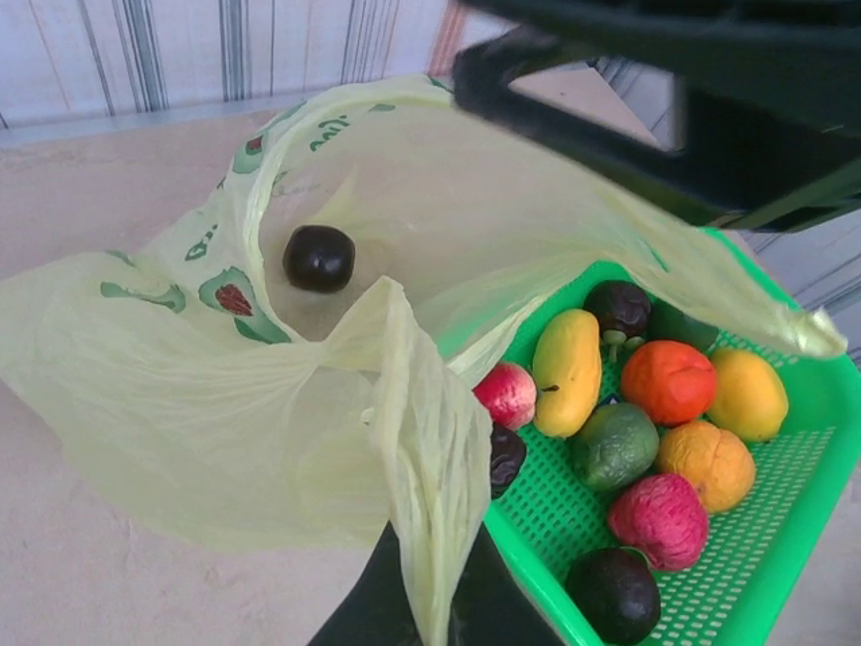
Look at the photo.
1. will need to grip the dark round fruit at (318, 261), how wide is it
Report lengths in centimetres. Round it. Answer in JSON.
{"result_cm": 5}
2. Could you estimate how far the dark round fruit at (318, 261) is from the camera (centimetres)? Round it. Answer in JSON.
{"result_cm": 41}
3. Estimate depth: the green basket. Report lengths in centimetres. Round it. Answer in JSON.
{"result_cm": 34}
4. Give the depth of the yellow fruit at (701, 451) relative to the camera. Report lengths in centimetres. Round it. Answer in JSON.
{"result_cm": 41}
